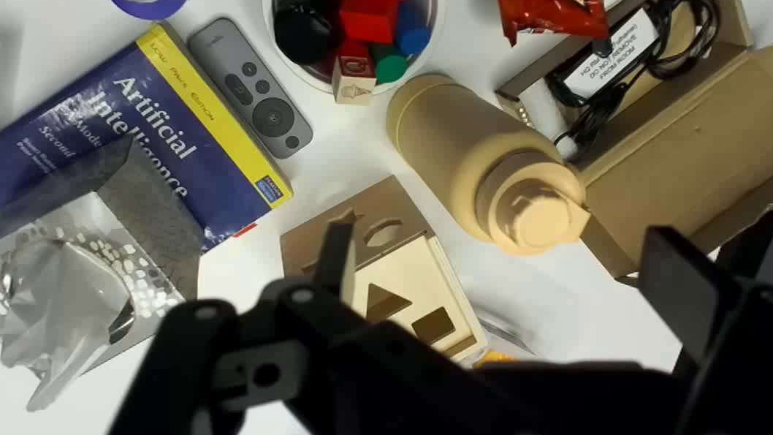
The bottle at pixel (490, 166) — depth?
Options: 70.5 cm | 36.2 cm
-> 36.2 cm
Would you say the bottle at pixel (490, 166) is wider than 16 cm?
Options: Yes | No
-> No
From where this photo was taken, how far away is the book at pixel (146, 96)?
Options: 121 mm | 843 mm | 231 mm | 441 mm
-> 441 mm
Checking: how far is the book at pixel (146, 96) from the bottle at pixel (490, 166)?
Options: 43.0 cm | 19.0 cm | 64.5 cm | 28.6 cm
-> 28.6 cm
